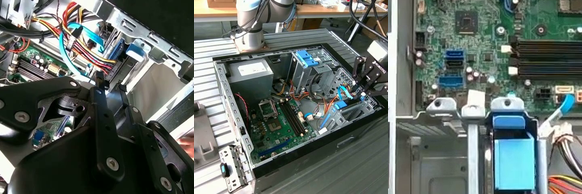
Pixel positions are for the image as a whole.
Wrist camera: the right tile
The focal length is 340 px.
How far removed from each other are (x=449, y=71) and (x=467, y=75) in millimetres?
18

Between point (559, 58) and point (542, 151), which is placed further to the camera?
point (559, 58)

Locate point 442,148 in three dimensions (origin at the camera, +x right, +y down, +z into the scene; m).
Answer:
(-0.040, 0.050, 0.334)

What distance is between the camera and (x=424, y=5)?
34.1 cm

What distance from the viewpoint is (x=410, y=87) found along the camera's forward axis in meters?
0.322

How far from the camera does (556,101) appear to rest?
324 millimetres

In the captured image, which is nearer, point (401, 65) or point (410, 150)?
point (401, 65)

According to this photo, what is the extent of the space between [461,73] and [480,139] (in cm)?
15.6

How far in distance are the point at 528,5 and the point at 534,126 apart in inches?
7.51

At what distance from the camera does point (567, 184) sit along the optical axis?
26.6cm

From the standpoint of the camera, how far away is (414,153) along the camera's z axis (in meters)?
0.336

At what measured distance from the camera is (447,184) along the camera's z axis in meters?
0.331

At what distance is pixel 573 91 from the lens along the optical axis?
1.078 feet

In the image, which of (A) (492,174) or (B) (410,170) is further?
(B) (410,170)

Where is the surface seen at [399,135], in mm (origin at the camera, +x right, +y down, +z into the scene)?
(-68, 31, 277)

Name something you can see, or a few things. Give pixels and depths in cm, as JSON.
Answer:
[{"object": "disk", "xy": [516, 161], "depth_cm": 17.9}]

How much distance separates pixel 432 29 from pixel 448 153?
0.396 feet

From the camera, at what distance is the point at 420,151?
33.4 centimetres
